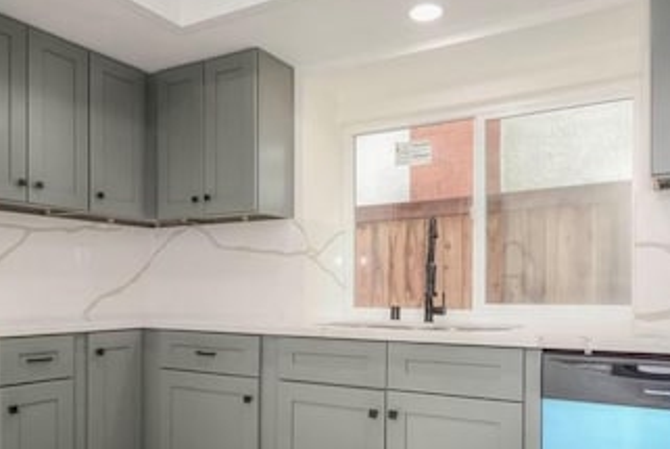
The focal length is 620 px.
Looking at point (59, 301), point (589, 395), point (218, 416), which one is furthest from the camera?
point (59, 301)

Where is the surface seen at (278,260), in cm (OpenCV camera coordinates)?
(-29, 19, 319)

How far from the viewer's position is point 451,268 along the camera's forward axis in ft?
10.2

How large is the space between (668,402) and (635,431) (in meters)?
0.13

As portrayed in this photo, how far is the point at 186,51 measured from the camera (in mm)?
3072

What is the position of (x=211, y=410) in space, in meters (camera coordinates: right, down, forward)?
(-0.54, 0.81, 2.61)

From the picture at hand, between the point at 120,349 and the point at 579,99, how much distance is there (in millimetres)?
2309

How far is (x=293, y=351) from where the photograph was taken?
8.01ft

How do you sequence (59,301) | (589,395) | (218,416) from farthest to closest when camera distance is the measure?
(59,301) → (218,416) → (589,395)

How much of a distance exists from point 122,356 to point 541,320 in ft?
6.21

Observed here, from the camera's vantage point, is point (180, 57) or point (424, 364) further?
point (180, 57)

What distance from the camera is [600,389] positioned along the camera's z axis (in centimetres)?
185

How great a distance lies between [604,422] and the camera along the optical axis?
183 centimetres

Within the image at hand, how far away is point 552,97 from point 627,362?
1466 mm

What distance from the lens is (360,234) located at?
3.38 meters

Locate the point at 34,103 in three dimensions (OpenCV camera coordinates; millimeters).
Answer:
(-1304, -512, 2743)

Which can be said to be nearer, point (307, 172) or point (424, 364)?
point (424, 364)

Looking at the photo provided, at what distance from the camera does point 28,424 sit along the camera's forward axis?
7.41ft

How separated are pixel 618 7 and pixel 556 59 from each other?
1.42 feet

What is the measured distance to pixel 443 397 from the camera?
6.90ft

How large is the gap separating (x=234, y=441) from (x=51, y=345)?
834mm

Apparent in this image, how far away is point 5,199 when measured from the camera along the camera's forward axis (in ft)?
8.49

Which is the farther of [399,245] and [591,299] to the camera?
[399,245]
